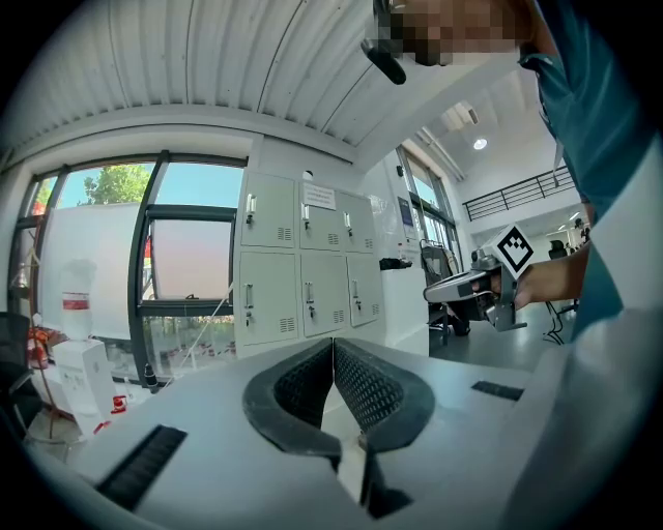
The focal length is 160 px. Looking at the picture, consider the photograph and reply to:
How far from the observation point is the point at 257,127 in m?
1.258

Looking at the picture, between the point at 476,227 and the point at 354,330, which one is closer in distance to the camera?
the point at 354,330

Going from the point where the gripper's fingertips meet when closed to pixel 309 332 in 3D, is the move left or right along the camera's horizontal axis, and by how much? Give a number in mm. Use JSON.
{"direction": "left", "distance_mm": 136}

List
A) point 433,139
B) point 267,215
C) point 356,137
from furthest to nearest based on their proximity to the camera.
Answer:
point 433,139, point 356,137, point 267,215

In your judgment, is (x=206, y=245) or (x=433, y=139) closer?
(x=206, y=245)

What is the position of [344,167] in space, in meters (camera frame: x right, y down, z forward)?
(0.160, -1.298, 1.916)

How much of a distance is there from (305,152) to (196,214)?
1.379 meters

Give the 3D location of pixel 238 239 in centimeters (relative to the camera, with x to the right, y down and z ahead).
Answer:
(-46.3, -11.6, 70.2)

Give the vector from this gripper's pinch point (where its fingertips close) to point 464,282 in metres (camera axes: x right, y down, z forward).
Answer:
(0.194, -0.024, 0.087)

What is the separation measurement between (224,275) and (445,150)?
6590 mm

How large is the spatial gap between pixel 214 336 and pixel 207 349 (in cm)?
14.5

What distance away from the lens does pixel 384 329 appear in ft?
3.697

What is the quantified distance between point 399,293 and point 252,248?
3.510 feet

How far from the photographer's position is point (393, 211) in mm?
1820

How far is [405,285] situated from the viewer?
1.231 meters

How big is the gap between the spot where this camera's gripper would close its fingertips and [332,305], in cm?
83.3

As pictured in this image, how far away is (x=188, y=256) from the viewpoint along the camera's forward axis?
1188mm

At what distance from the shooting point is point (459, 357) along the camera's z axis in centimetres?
139.3

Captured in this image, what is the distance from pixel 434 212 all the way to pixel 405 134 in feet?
10.572

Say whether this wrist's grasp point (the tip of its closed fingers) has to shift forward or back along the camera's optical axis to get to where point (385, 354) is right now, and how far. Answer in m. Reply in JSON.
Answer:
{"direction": "back", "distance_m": 0.030}

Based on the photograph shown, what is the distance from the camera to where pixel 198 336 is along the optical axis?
1085mm

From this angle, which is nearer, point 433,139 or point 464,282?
point 464,282

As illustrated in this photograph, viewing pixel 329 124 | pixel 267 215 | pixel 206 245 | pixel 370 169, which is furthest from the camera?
pixel 370 169

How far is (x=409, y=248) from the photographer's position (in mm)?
2279

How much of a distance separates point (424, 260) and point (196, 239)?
10.269ft

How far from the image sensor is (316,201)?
3.209ft

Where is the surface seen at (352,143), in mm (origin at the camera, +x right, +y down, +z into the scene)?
(289, -1721, 1915)
